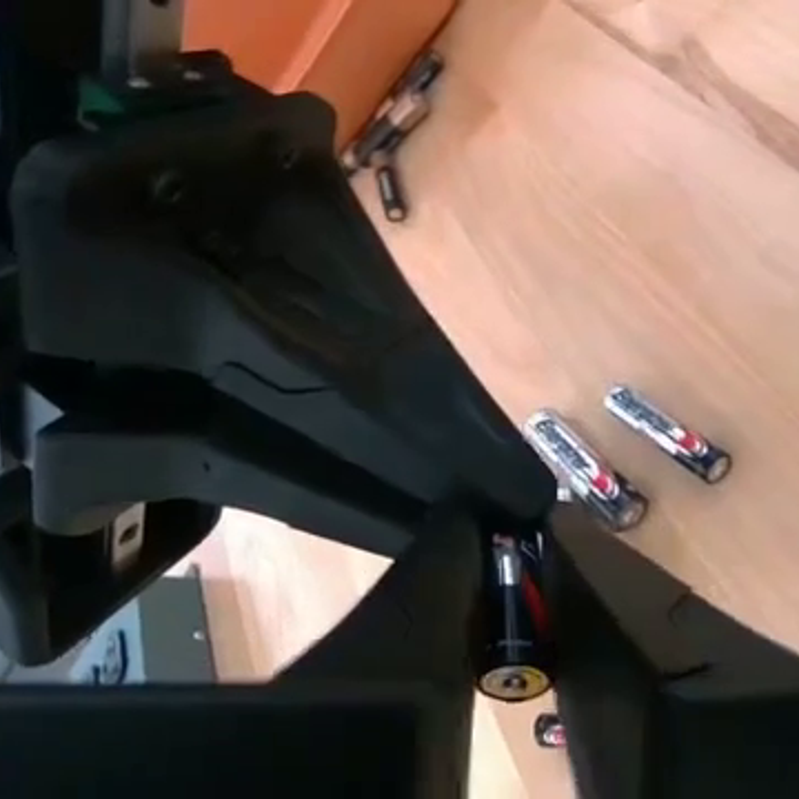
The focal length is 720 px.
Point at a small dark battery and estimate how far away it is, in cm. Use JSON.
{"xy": [511, 664], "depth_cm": 8.8}
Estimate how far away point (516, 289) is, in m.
0.289
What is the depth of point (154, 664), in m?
0.390
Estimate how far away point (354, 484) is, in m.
0.122
